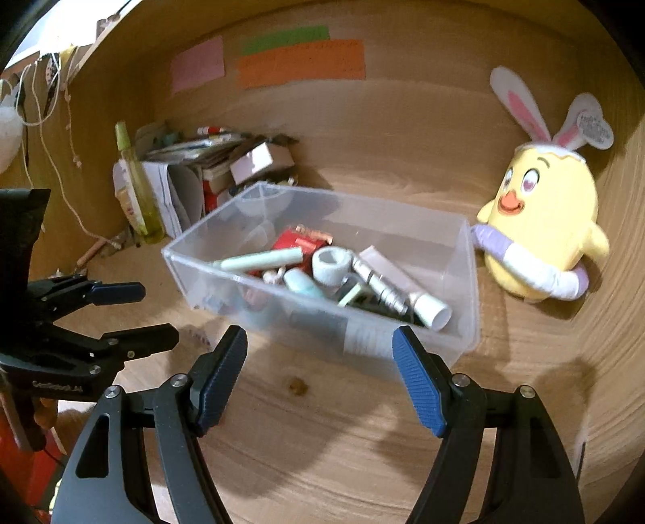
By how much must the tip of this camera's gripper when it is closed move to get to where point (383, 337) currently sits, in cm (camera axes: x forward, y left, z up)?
(1.6, -3.9, -0.6)

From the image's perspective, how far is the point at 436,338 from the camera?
12.3cm

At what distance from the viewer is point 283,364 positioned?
196mm

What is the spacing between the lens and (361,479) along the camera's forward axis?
119mm

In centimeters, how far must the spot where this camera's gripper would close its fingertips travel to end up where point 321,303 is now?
2.4

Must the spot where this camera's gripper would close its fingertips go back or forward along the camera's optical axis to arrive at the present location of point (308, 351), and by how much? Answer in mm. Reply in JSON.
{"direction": "forward", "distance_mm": 72}

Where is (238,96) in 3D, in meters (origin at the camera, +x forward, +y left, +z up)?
(0.335, 0.135, 0.291)

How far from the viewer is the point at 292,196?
293 mm

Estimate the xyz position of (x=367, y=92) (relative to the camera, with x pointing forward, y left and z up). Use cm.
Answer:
(27.2, -6.8, 23.9)

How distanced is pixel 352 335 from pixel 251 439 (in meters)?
0.11

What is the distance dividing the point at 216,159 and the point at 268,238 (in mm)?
144

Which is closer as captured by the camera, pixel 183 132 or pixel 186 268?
pixel 186 268

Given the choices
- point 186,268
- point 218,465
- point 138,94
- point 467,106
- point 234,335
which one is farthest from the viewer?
point 138,94

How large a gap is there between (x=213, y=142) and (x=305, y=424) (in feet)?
1.14

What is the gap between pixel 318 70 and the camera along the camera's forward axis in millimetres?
273

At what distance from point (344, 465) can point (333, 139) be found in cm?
38.4

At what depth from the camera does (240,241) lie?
29.3 cm

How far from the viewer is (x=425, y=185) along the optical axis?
12.74 inches

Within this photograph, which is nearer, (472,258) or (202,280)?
(472,258)

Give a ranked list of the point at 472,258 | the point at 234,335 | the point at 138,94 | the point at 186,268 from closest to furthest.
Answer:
the point at 234,335, the point at 472,258, the point at 186,268, the point at 138,94

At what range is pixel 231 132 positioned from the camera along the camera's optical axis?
14.69 inches

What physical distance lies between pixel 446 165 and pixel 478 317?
9.91 inches

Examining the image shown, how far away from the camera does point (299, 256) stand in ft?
0.82

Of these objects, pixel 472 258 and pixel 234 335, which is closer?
pixel 234 335

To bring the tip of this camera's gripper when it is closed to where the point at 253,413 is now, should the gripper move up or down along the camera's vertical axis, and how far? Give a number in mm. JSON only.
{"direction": "down", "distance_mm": 73}

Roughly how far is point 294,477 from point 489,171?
0.40 m

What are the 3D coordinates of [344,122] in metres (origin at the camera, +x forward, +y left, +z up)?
(0.312, -0.037, 0.209)
